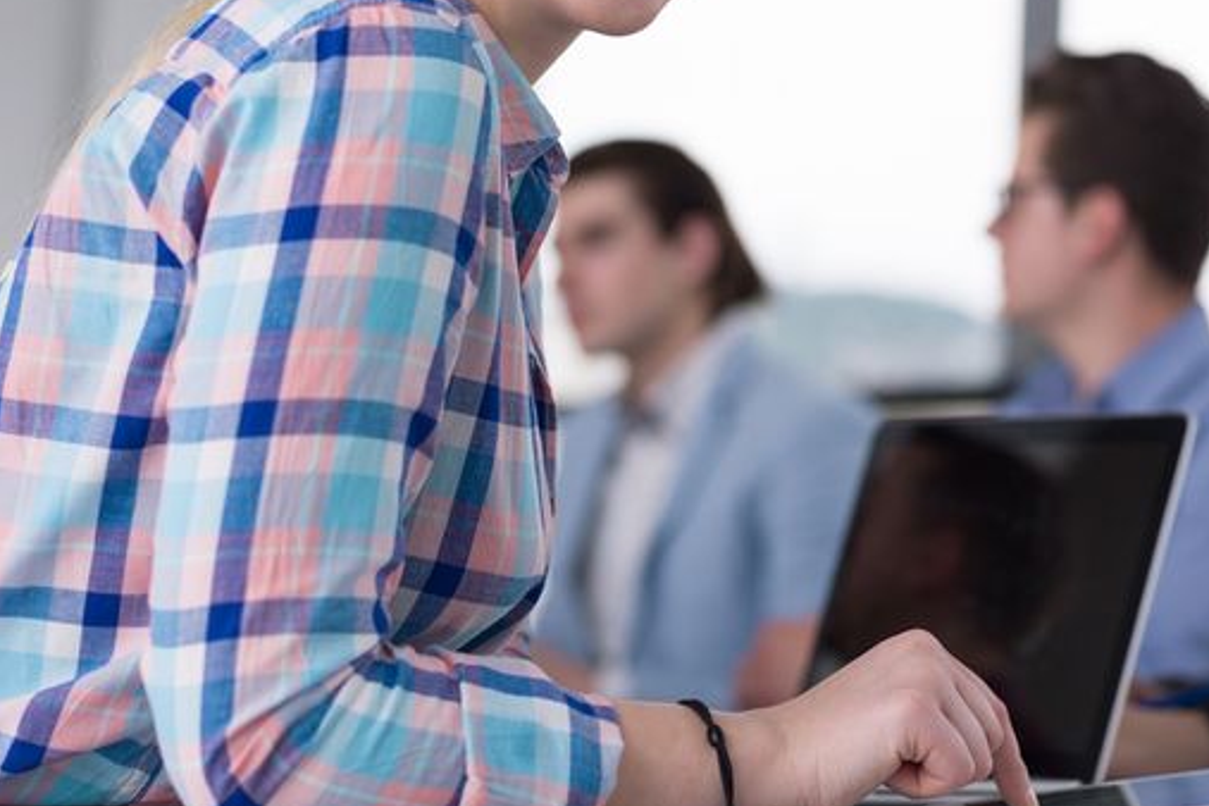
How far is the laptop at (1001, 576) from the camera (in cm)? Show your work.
Edges: (1142, 414), (1041, 783)
Actual size ≈ 28.4 cm
Apparent size = √((1142 − 1041)² + (783 − 414)²) = 383 px
Focal length ≈ 2470 px
Distance = focal length × actual size / apparent size = 2470 × 28.4 / 383 = 183.2 cm
